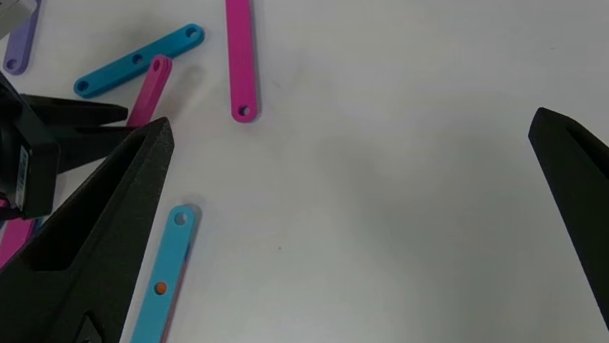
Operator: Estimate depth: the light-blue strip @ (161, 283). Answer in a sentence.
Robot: The picture puts the light-blue strip @ (161, 283) at a depth of 0.341 meters.
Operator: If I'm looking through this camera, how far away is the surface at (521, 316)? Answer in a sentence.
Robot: The surface at (521, 316) appears at a camera distance of 0.314 meters.
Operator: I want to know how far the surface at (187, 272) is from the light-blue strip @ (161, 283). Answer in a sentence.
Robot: distance from the surface at (187, 272) to the light-blue strip @ (161, 283) is roughly 0.020 meters
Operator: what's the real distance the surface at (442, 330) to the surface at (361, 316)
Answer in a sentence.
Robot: A straight line from the surface at (442, 330) to the surface at (361, 316) would be 0.055 meters long.
